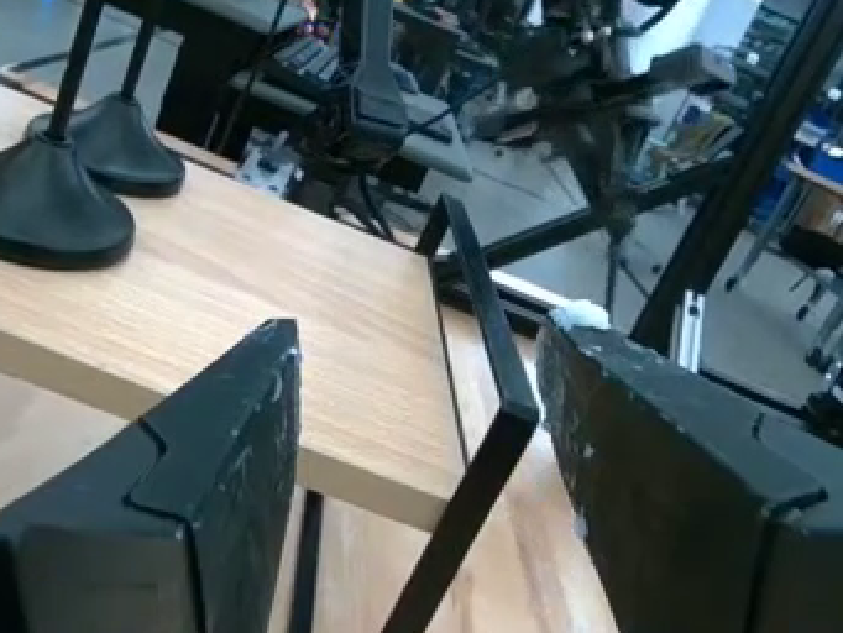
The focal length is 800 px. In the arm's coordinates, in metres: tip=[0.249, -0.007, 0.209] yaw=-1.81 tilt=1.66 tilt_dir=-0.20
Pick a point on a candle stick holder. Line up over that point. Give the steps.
Candle stick holder: at (18, 203)
Going straight down, the gripper lands: below the image
Error right in the image ≈ -0.096 m
Error up in the image ≈ 0.139 m
Image right, in the arm's axes = (cos(yaw), sin(yaw)) = (cos(-1.81), sin(-1.81)) = (-0.237, -0.972)
Image up, in the arm's axes = (-sin(yaw), cos(yaw)) = (0.972, -0.237)
Move = error right × image right + error up × image up = -0.096 × (-0.237, -0.972) + 0.139 × (0.972, -0.237) = (0.158, 0.060) m
New position = tip + move = (0.249, -0.007) + (0.158, 0.060) = (0.407, 0.053) m
Distance to move = √(0.158² + 0.060²) = 0.169 m
Lined up before the move (within 0.02 m)? 0.169 ≥ 0.02, so no
